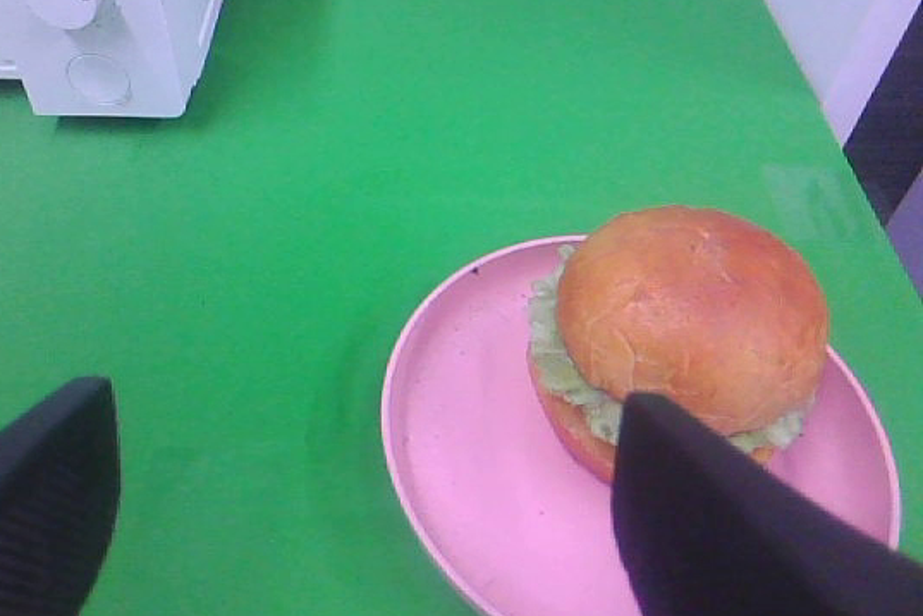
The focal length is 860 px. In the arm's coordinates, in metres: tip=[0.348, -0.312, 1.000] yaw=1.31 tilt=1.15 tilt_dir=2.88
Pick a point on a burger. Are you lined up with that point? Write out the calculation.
Burger: pixel (690, 315)
Going straight down, the gripper lands: below the picture
Offset right in the picture ≈ 0.107 m
Offset up in the picture ≈ 0.116 m
Picture right, in the arm's axes = (cos(yaw), sin(yaw)) = (cos(1.31), sin(1.31)) = (0.258, 0.966)
Picture up, in the arm's axes = (-sin(yaw), cos(yaw)) = (-0.966, 0.258)
Move = offset right · picture right + offset up · picture up = 0.107 · (0.258, 0.966) + 0.116 · (-0.966, 0.258) = (-0.084, 0.133) m
New position = tip + move = (0.348, -0.312) + (-0.084, 0.133) = (0.264, -0.179) m
Length of the move = √((-0.084)² + 0.133²) = 0.157 m
Lined up (within 0.02 m)? 0.157 ≥ 0.02, so no
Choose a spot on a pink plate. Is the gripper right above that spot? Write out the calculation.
Pink plate: pixel (476, 462)
Going straight down, the gripper lands: below the picture
Offset right in the picture ≈ 0.047 m
Offset up in the picture ≈ 0.125 m
Picture right, in the arm's axes = (cos(yaw), sin(yaw)) = (cos(1.31), sin(1.31)) = (0.258, 0.966)
Picture up, in the arm's axes = (-sin(yaw), cos(yaw)) = (-0.966, 0.258)
Move = offset right · picture right + offset up · picture up = 0.047 · (0.258, 0.966) + 0.125 · (-0.966, 0.258) = (-0.109, 0.078) m
New position = tip + move = (0.348, -0.312) + (-0.109, 0.078) = (0.239, -0.234) m
Length of the move = √((-0.109)² + 0.078²) = 0.134 m
Lined up (within 0.02 m)? 0.134 ≥ 0.02, so no
